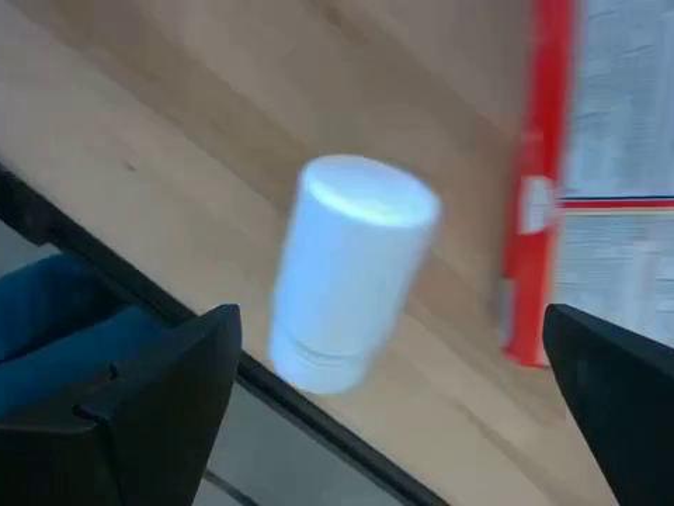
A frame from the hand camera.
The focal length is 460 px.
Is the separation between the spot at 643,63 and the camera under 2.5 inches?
No

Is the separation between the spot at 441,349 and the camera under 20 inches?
Yes

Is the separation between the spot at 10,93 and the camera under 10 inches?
Yes

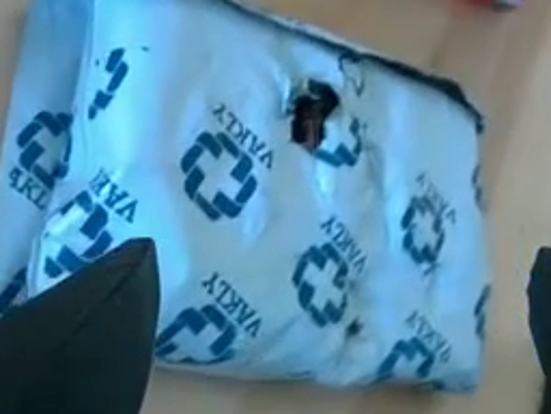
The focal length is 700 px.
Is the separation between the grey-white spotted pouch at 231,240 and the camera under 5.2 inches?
No

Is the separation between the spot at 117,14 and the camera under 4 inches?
No

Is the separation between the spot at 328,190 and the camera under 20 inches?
Yes

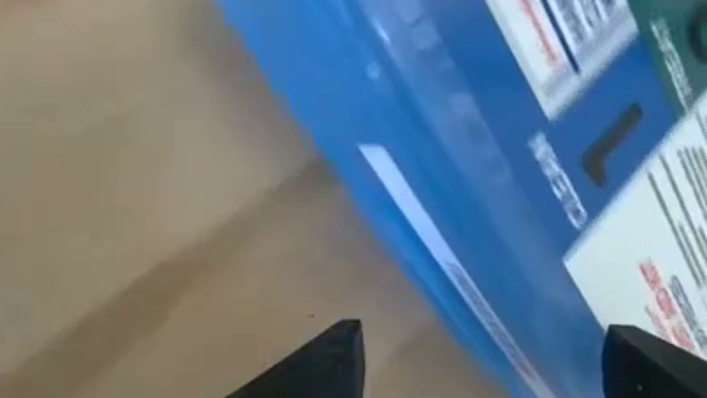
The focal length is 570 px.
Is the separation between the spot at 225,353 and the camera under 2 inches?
No

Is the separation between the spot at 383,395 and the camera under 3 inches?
No

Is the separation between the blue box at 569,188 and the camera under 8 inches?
Yes

